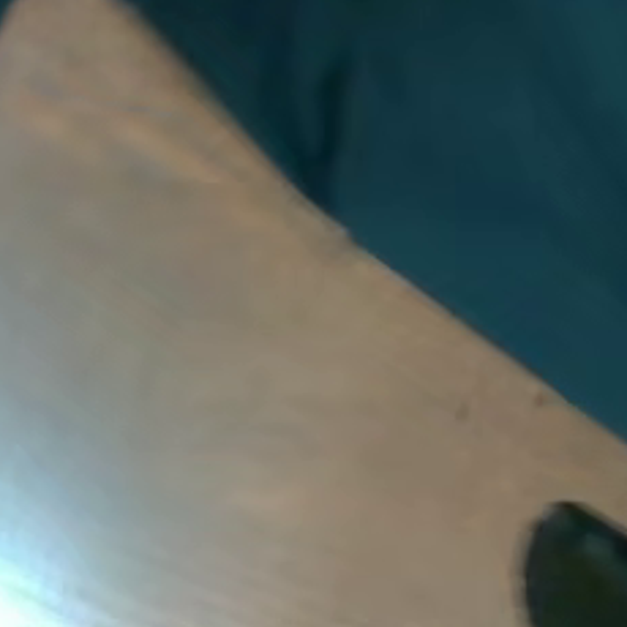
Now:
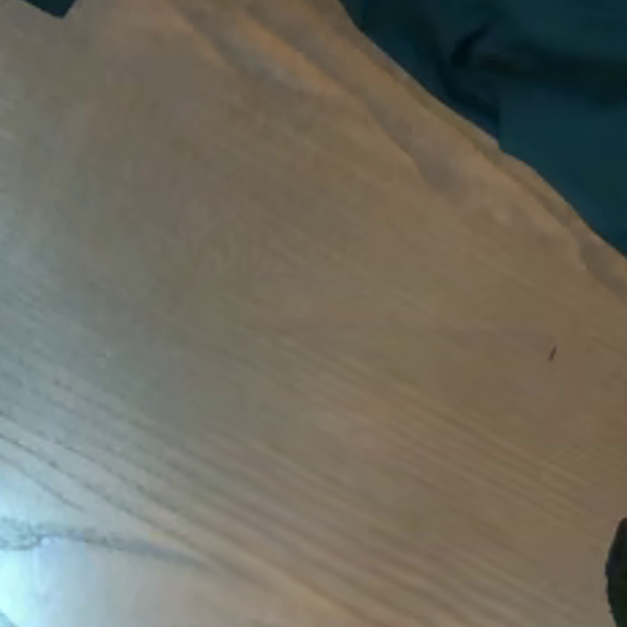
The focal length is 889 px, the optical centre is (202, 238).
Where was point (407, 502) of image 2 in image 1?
[336, 575]
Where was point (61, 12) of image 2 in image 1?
out of view
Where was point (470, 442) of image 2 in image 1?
[392, 508]
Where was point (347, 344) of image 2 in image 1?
[258, 422]
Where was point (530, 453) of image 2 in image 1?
[453, 513]
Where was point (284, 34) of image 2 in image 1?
[164, 127]
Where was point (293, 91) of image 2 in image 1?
[178, 180]
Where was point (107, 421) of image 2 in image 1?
[24, 521]
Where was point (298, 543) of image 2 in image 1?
out of view
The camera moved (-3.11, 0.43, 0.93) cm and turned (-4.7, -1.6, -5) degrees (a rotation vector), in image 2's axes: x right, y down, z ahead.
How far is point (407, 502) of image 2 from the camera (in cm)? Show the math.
In image 1: (336, 575)
Lens distortion: small
With the camera's turn undone = (336, 575) rotated by (4.7, 1.6, 5) degrees = (331, 506)
Shift in x = 331 − 407 = -76 px
Pixels from centre = 331 − 202 = 129 px
Depth = (focal length × move right − pixels from centre × move ahead) / shift = (889 × (-3.11) − 129 × 0.93) / (-76) = (-2764.79 − 119.97) / (-76) = -2884.76 / (-76) = 38.0 cm
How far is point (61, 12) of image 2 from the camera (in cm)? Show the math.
In image 1: out of view, so can't triangulate
Estimated depth ≈ 31.0 cm
